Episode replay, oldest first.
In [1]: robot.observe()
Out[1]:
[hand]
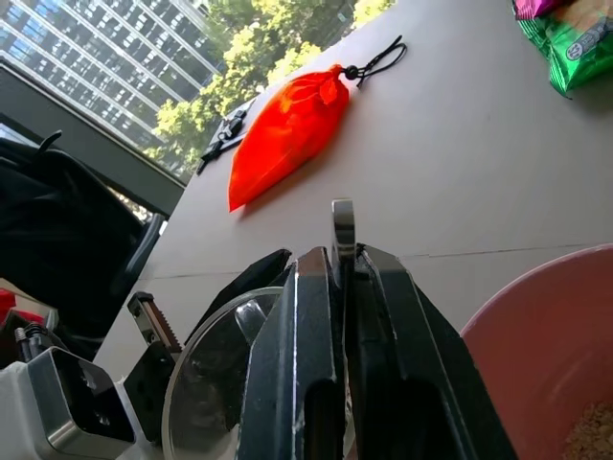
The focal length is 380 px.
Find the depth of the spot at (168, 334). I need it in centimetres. 18.8
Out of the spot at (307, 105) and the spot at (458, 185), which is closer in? spot at (458, 185)
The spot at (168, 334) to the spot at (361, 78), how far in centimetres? 39.7
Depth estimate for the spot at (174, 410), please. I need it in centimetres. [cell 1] 13.9
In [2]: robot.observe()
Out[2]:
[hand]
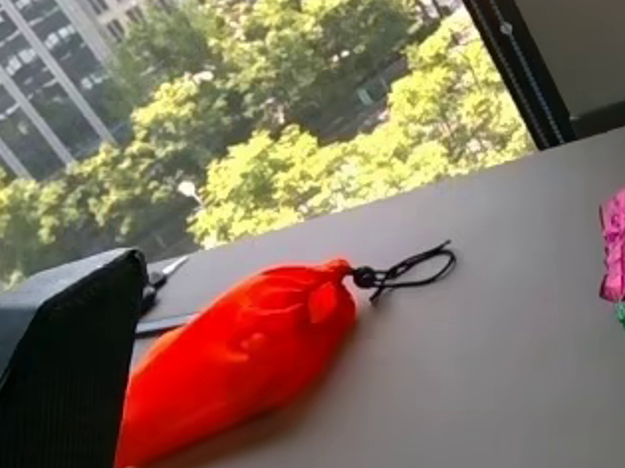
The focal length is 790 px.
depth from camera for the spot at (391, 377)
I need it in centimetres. 47.5
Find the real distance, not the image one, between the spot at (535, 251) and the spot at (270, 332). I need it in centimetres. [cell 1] 18.2
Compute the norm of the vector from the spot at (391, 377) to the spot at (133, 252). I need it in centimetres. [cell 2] 39.2
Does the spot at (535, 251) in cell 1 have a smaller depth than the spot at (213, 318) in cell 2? Yes
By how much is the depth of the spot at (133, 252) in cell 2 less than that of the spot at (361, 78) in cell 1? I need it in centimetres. 37.0
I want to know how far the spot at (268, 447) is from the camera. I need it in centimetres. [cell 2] 48.5
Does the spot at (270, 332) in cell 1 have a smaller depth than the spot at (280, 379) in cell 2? Yes
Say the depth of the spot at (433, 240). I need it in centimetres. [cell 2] 59.0
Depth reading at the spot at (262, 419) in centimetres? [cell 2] 51.3
